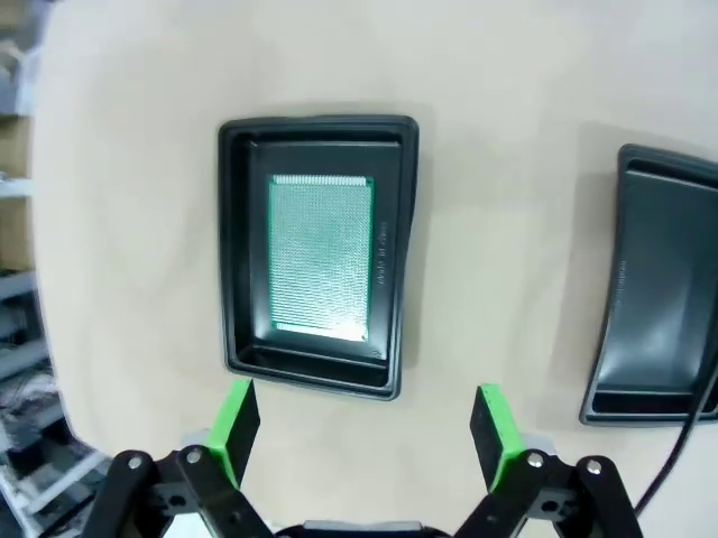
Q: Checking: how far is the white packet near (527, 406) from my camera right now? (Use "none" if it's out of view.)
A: none
Q: Compute the depth of the spot at (531, 393) in camera coordinates.
A: ~27.6 cm
Q: Point to any tray, then give the depth in cm. (Use "none" if it's out of view.)
A: (320, 124), 24.6 cm
Q: Say the depth of the spot at (231, 271).
A: ~28.5 cm
